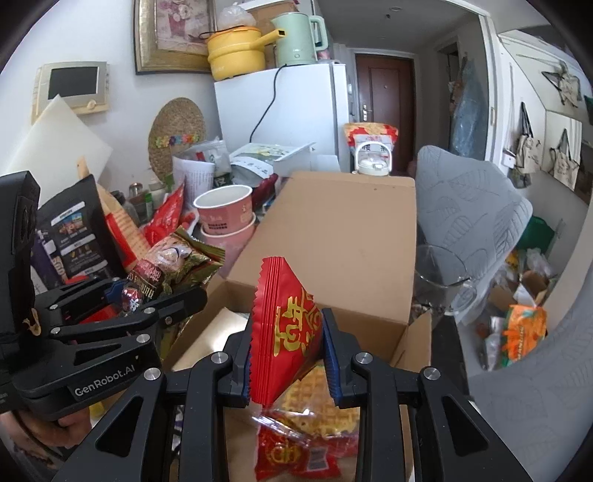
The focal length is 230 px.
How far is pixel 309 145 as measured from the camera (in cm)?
50.6

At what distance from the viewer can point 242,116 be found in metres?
0.75

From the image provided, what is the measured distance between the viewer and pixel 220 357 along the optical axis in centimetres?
7.5

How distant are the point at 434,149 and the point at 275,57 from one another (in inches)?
28.65

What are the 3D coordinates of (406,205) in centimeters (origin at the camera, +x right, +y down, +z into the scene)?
(16.9, -7.0, 30.2)

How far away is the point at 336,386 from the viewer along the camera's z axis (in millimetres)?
68

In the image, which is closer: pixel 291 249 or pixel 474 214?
pixel 291 249

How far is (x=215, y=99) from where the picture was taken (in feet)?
2.68

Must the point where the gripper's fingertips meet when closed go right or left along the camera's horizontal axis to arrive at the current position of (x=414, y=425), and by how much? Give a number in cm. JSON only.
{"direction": "right", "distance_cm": 4.2}

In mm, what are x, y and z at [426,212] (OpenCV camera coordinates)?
(371, -112, 547)

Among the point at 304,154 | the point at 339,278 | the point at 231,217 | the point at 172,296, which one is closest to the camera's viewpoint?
the point at 172,296

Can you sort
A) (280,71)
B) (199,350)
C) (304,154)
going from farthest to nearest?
(280,71)
(304,154)
(199,350)

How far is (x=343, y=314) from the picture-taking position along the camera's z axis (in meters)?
0.24

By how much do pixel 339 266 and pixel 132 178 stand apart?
62.3 centimetres

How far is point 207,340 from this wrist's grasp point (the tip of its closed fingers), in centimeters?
13.9

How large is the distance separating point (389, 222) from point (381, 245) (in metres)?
0.04

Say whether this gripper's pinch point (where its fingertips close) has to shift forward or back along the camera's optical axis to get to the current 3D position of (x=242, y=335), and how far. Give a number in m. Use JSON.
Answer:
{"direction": "back", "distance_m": 0.041}

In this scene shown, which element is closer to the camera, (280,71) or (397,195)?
(397,195)

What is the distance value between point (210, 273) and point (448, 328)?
344 mm

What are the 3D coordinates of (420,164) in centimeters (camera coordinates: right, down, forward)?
(37.8, -26.2, 56.0)

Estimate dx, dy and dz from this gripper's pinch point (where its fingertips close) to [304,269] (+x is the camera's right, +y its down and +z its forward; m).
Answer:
(0.014, -0.017, 0.148)

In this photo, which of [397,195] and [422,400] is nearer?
[422,400]

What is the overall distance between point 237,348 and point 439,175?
640mm

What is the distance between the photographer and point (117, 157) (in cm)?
44.9

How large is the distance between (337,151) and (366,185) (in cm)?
50.4

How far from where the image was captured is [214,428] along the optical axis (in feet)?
0.15

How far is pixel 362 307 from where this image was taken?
231 mm
